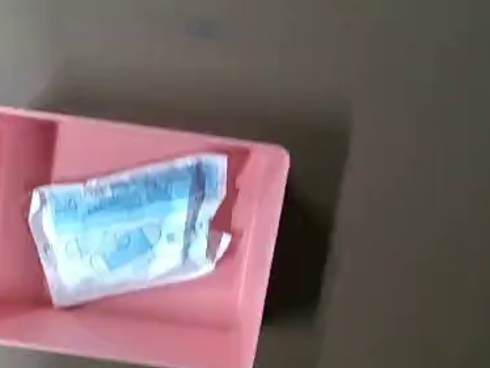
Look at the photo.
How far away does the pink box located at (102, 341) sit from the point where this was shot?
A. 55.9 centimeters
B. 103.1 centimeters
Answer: A
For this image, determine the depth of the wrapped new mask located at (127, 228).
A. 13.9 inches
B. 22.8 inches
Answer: B
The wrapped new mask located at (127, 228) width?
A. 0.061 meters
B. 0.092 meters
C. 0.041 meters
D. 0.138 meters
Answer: D
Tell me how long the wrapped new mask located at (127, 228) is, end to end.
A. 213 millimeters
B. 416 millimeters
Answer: A
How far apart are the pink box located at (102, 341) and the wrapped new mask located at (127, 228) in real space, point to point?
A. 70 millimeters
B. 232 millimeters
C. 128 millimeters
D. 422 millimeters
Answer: C
